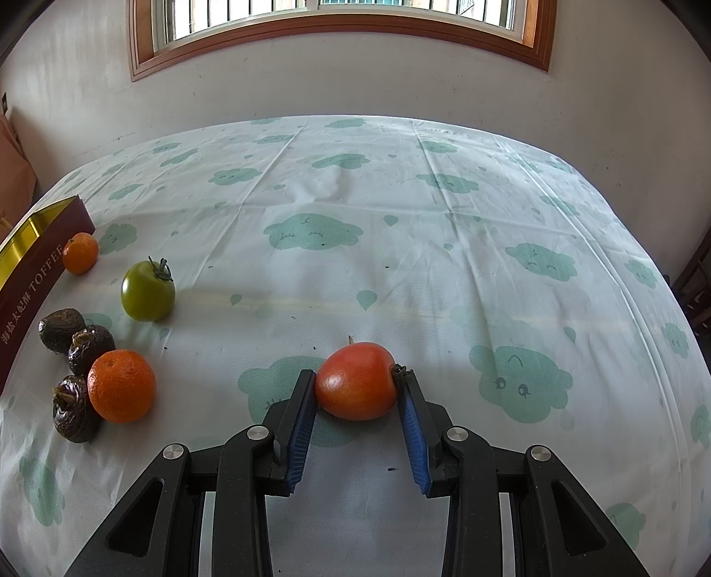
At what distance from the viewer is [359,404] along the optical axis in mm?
101

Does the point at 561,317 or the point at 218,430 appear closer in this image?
the point at 218,430

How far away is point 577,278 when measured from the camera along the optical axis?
0.19 meters

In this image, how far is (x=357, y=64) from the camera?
692mm

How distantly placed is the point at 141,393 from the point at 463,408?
0.492 feet

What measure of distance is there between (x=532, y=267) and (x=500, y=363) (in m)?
0.10

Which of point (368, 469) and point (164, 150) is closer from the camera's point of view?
point (368, 469)

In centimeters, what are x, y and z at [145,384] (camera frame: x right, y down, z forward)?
(-9.7, 4.3, 10.0)

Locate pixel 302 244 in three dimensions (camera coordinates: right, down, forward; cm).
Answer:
(-3.7, -3.1, 19.6)

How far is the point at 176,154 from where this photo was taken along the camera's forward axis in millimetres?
366

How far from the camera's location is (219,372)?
0.13 metres

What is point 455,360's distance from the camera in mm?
137

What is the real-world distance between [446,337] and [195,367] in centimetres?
13.4

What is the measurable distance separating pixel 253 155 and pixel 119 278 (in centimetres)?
23.0

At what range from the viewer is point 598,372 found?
0.13 m

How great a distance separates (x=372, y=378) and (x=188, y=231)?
7.93 inches

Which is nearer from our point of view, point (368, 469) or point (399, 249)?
point (368, 469)

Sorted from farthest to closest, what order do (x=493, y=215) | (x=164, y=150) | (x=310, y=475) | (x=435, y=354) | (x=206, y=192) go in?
(x=164, y=150) > (x=206, y=192) > (x=493, y=215) > (x=435, y=354) > (x=310, y=475)

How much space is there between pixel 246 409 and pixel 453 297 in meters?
0.13

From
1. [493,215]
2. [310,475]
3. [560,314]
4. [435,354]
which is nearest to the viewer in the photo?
[310,475]

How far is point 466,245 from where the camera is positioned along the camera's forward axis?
7.96 inches

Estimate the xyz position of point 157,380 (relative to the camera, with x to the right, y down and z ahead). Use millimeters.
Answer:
(-105, 47, 120)

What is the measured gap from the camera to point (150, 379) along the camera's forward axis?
0.345 feet
